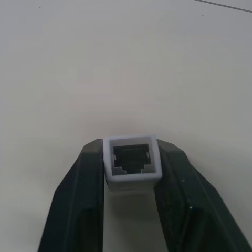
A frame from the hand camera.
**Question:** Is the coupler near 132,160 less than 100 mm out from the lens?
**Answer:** yes

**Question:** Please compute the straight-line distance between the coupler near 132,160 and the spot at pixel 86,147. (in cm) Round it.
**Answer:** 2 cm

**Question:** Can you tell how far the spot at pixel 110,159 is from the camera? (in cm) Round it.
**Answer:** 8 cm

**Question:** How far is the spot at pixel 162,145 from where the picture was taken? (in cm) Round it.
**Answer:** 8 cm

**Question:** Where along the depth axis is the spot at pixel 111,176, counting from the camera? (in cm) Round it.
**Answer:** 7 cm

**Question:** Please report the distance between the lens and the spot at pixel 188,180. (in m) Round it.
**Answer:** 0.07 m

